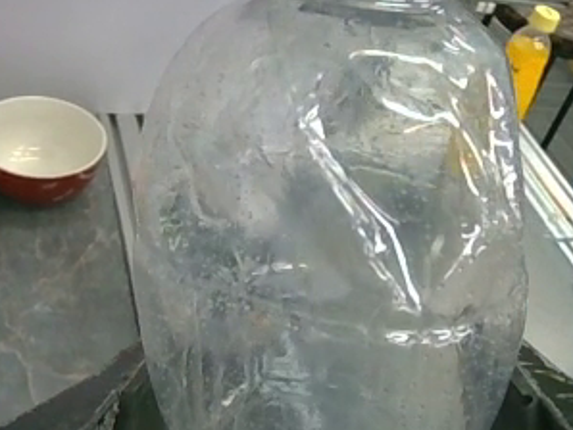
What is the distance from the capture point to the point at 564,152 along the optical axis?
2640 mm

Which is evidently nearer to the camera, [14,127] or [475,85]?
[475,85]

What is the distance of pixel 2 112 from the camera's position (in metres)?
0.719

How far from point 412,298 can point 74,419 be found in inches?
1.69

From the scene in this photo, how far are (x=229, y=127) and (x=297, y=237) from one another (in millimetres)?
15

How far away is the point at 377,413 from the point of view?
3.51 inches

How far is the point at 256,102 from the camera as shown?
0.288ft

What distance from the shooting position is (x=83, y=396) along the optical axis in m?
0.100

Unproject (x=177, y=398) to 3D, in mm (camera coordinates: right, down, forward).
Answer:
(-14, 24, 97)

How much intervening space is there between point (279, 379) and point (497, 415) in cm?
3.6

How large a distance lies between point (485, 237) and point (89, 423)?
0.052 meters

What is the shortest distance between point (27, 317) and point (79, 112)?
21.3 cm

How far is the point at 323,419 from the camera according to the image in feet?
0.295

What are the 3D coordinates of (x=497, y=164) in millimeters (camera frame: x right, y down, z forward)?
(27, -6, 95)

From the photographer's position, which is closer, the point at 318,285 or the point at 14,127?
the point at 318,285

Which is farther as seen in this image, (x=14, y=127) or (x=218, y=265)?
(x=14, y=127)

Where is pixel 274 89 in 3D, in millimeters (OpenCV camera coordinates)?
(-1, -15, 88)

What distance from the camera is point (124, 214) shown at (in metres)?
0.744

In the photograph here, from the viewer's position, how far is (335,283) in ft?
0.281

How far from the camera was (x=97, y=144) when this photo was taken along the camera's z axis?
0.721 meters
